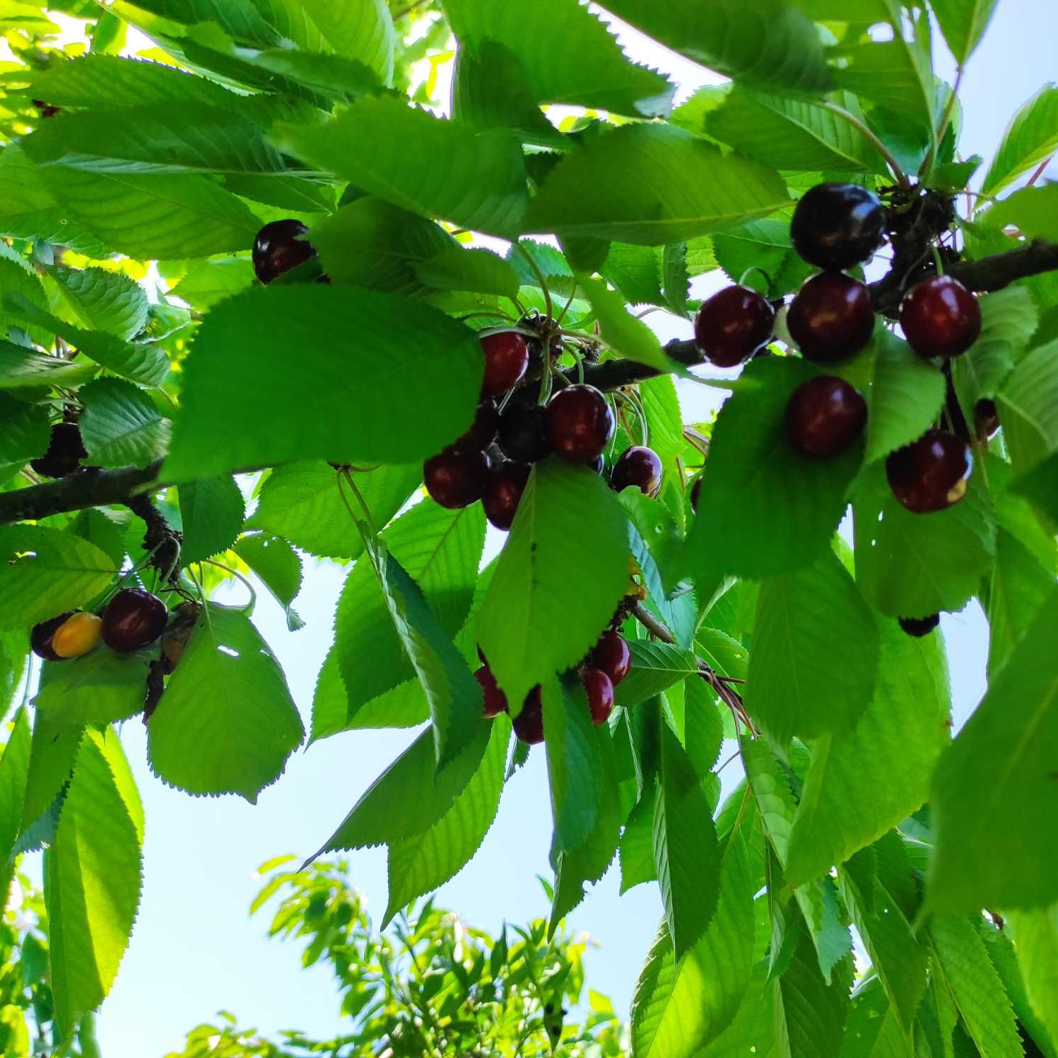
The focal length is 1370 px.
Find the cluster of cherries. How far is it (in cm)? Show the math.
Pixel: (589, 673)
Edges: (483, 714), (631, 663)
Span in the image = √((631 - 483)² + (714 - 663)²) = 157 px
Real span ≈ 5.4 cm
Distance = focal length · real span / span in the image = 1370 · 5.4 / 157 = 47.1 cm
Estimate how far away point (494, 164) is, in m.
0.321
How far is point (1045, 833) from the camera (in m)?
0.258
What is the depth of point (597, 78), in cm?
34.4
